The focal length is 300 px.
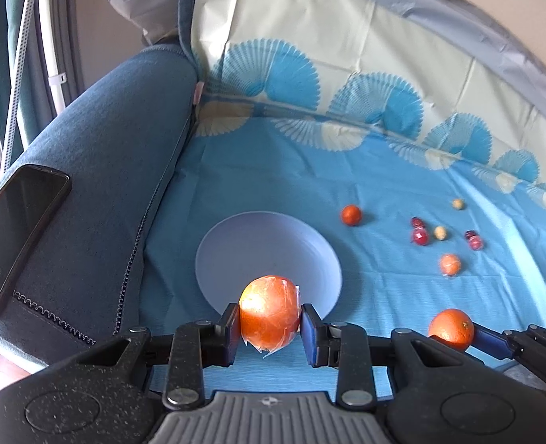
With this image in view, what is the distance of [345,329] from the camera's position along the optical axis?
0.097 m

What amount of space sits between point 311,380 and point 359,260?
0.216 meters

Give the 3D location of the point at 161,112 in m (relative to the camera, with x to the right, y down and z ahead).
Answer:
(-0.191, -0.190, 0.462)

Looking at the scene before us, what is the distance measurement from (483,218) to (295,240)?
0.519 meters

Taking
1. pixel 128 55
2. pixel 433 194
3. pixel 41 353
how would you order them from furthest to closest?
pixel 128 55 > pixel 433 194 > pixel 41 353

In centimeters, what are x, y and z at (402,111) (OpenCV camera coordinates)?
(33.9, -29.5, 69.3)

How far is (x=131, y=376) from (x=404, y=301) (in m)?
0.437

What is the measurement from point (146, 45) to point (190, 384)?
818 mm

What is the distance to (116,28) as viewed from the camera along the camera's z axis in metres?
0.699

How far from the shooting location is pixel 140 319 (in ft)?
1.054

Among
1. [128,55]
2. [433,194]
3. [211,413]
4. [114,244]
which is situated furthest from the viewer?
[128,55]

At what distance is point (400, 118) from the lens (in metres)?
0.706

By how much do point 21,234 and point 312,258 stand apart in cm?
37.3

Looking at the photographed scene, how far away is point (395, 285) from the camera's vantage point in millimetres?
436

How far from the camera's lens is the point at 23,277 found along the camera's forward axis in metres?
0.180

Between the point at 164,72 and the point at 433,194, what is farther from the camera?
the point at 433,194

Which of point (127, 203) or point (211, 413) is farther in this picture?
point (127, 203)

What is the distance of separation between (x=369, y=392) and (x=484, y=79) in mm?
919

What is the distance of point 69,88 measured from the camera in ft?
2.409

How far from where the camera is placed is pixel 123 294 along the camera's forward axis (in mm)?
300

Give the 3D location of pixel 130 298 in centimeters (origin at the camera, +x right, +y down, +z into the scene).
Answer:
(-16.9, 8.8, 31.3)

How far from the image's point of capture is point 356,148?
2.265 feet

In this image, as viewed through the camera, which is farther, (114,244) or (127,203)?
(127,203)
